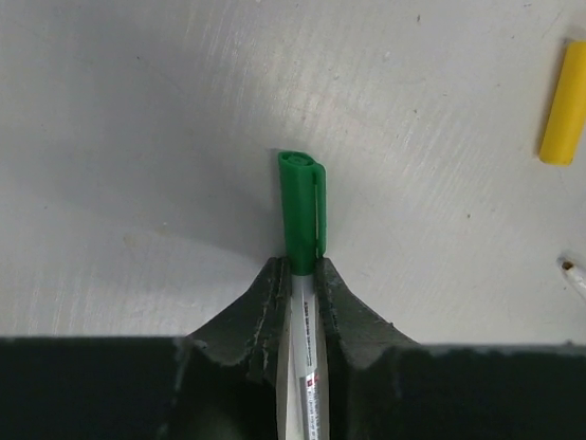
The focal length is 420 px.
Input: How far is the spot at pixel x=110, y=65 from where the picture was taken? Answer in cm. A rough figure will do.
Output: 11 cm.
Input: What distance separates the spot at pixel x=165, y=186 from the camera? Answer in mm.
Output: 131 mm.
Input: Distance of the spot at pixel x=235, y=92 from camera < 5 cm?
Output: No.
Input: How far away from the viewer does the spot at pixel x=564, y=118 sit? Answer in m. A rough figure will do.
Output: 0.14 m.
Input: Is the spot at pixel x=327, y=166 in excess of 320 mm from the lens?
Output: No.
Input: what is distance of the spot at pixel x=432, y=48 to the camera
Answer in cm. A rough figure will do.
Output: 13 cm.
